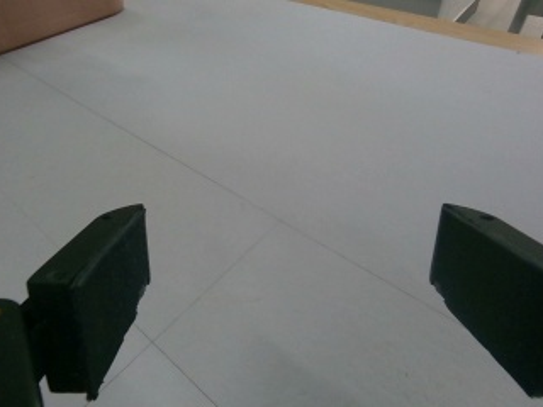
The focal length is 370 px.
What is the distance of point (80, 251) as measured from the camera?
73 mm

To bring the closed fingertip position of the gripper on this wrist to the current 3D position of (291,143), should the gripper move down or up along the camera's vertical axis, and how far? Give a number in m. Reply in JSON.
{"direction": "up", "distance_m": 0.049}

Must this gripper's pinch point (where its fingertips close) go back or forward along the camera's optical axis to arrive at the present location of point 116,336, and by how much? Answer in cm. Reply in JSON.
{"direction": "back", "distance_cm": 3.3}

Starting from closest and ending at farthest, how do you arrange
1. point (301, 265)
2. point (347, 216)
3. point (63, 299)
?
point (63, 299) < point (301, 265) < point (347, 216)

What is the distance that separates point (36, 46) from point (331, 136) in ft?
1.139

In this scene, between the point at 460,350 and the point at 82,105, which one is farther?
the point at 82,105

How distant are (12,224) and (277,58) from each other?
263 millimetres

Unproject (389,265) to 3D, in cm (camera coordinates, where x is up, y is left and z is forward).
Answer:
(-3.2, -6.0, 19.1)

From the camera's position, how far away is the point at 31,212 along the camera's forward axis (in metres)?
0.220

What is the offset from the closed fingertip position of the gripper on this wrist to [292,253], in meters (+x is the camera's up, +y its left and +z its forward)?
(-0.020, -0.007, 0.084)

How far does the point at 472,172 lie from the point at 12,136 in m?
0.331

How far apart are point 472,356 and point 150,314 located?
0.472ft

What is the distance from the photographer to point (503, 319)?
0.249ft

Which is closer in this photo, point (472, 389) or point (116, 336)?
point (116, 336)

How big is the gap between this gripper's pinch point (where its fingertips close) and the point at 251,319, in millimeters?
77

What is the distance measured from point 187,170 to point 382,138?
13.8 cm

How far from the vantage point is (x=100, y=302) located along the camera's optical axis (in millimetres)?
72

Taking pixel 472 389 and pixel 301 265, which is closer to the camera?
pixel 472 389

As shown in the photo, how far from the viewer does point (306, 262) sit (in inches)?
7.61

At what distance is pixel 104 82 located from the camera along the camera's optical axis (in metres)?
0.330

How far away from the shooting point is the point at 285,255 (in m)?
0.196

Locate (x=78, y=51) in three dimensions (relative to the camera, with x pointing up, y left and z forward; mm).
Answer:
(160, 203, 377)

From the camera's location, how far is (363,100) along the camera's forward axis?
0.299 meters

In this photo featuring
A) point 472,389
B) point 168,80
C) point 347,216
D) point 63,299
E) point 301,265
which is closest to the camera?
point 63,299

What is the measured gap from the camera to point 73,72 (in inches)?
13.59

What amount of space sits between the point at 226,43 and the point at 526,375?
1.252ft

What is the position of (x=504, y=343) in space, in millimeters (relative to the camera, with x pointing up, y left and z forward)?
(-28, -47, 76)
